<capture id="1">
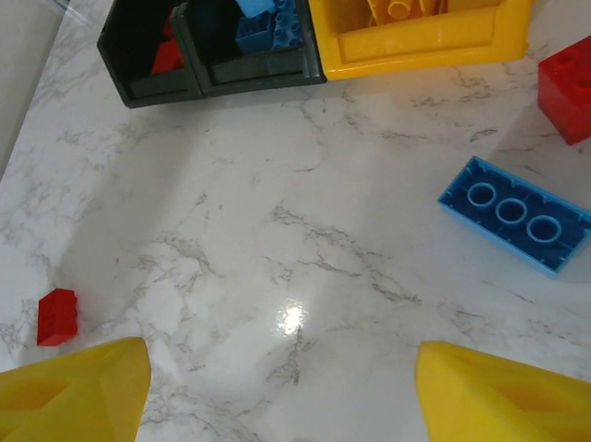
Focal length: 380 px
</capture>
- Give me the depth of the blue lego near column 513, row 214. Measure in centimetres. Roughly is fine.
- 19cm from the camera.
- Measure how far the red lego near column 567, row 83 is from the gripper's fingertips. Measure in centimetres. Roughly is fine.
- 18cm away.
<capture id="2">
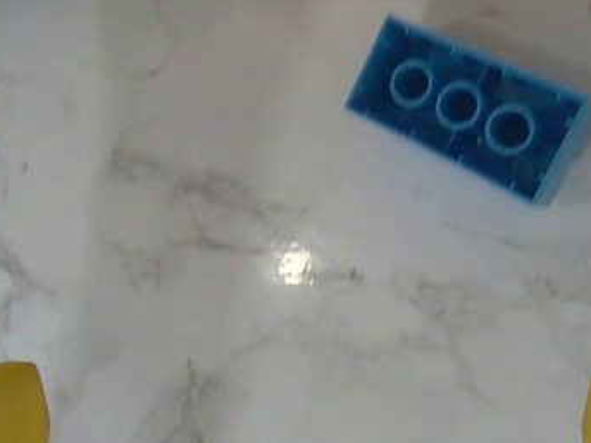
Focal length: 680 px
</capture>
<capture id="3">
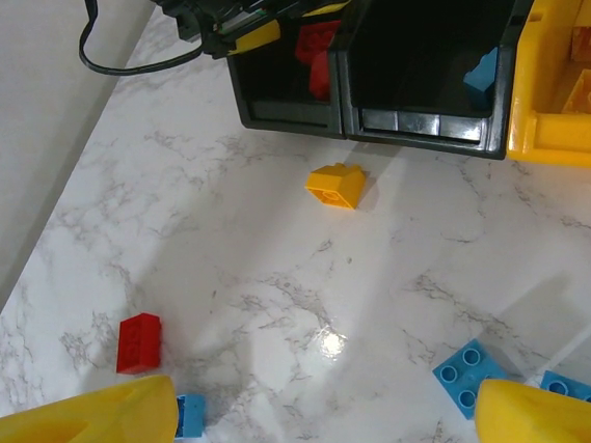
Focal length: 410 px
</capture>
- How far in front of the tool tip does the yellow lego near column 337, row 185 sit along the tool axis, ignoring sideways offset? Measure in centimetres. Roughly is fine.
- 22cm from the fingertips.
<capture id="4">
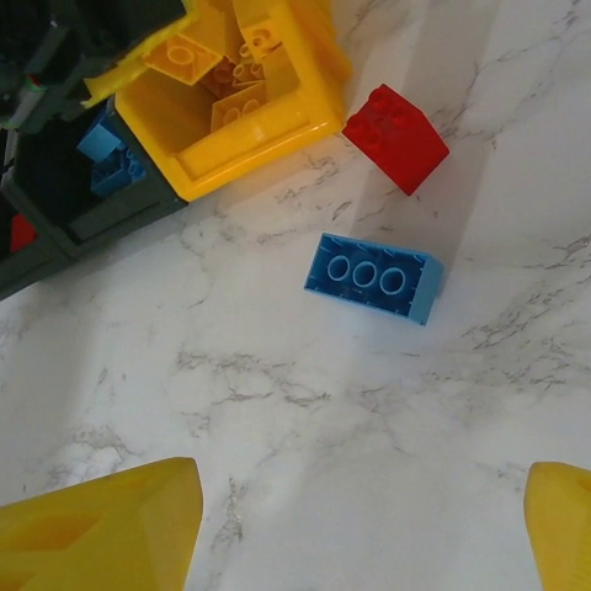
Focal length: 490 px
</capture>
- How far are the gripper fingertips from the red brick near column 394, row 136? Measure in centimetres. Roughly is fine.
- About 17cm.
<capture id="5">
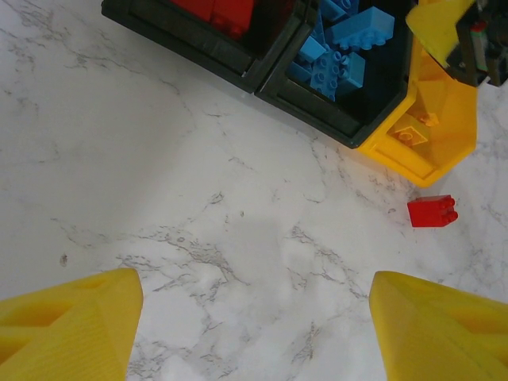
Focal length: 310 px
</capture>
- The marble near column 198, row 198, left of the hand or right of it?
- It's left for the marble near column 198, row 198.
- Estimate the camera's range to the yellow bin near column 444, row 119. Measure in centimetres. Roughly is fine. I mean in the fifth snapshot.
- 36cm from the camera.
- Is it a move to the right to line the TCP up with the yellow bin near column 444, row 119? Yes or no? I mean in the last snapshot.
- yes
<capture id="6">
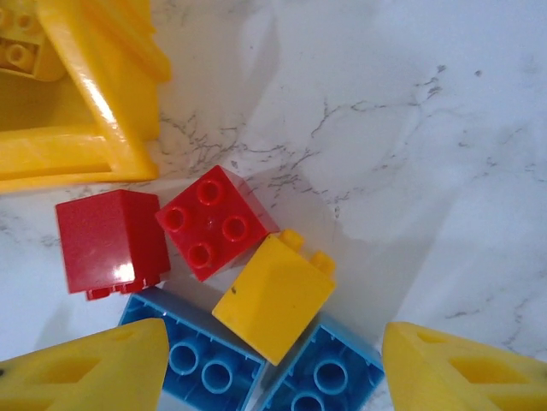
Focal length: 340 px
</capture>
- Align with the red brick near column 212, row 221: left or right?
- It's left for the red brick near column 212, row 221.
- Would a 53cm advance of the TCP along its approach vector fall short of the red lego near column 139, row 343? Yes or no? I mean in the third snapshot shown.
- no
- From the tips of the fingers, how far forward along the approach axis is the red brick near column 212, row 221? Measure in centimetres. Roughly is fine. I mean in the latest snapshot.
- Close to 4cm.
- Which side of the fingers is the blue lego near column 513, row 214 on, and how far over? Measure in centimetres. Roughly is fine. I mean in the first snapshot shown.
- It comes to 11cm to the right.
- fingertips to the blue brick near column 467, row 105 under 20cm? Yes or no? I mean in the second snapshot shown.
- yes
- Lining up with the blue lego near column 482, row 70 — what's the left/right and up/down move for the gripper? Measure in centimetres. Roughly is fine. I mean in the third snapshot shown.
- Go 10cm to the right and 6cm up.
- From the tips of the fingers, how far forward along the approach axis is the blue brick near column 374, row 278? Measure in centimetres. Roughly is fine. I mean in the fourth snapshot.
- Around 14cm to go.
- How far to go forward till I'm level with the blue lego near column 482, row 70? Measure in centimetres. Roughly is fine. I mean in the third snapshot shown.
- Roughly 23cm.
